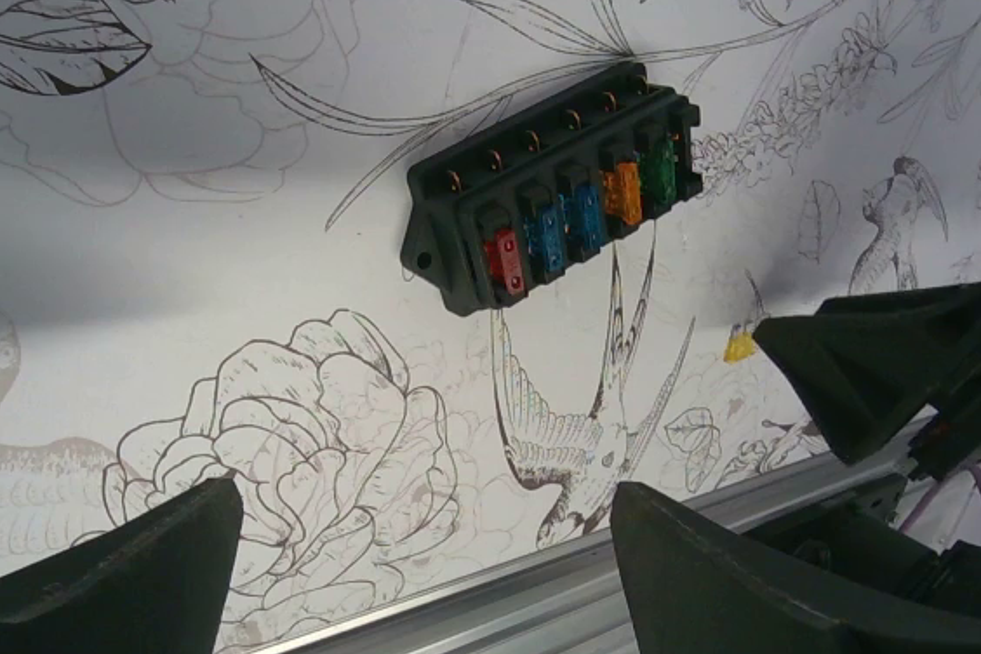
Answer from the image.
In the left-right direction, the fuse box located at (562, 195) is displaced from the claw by 4.6 cm to the right.
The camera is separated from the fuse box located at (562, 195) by 20.8 cm.
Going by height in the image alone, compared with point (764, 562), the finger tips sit higher.
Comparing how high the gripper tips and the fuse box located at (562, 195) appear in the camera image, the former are lower.
